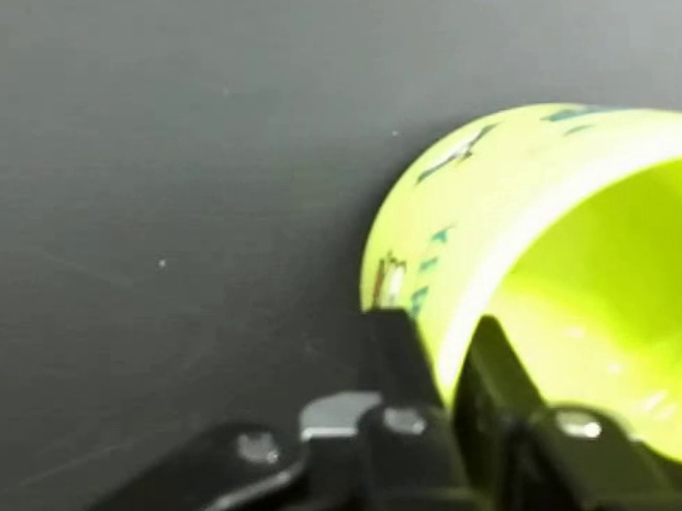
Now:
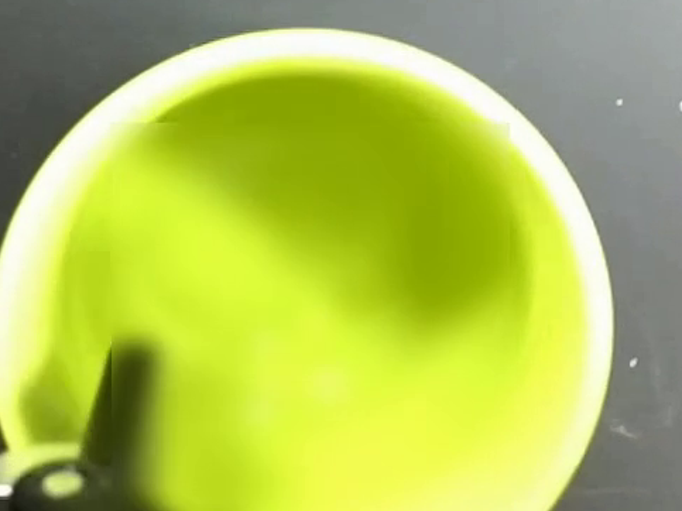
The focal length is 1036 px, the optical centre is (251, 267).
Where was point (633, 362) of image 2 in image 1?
out of view
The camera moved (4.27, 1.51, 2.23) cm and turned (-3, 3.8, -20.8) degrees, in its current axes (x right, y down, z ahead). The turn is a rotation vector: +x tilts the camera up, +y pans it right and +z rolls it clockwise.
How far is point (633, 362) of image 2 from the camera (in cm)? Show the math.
Match in image 1: out of view, so can't triangulate
Depth by eye ≈ 24.5 cm
